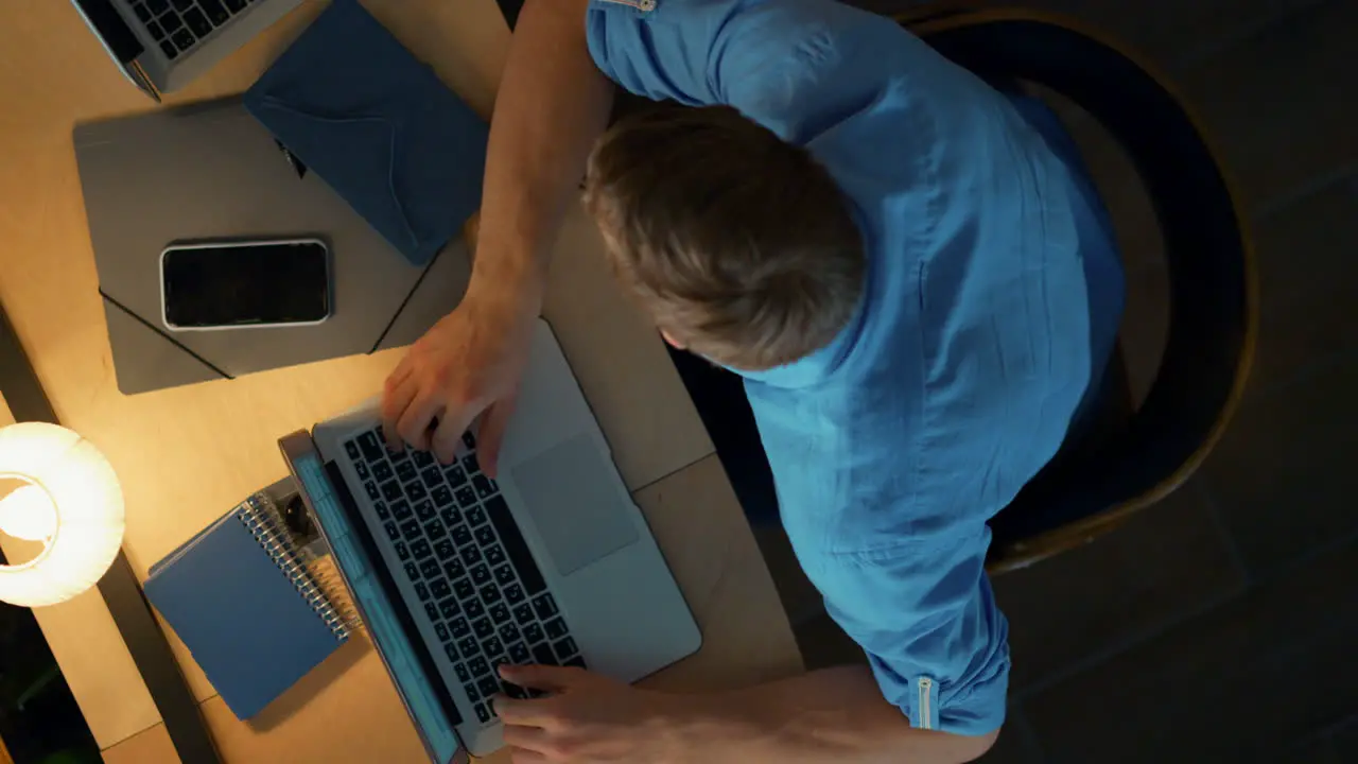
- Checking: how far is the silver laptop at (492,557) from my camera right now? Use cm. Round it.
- 104 centimetres
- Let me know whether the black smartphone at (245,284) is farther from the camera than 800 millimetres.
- yes
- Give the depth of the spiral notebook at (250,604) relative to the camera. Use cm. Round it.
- 103 centimetres
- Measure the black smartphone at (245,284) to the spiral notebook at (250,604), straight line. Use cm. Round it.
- 28 centimetres
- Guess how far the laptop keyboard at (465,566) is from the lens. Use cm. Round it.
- 103 centimetres
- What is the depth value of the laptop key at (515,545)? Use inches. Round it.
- 41 inches
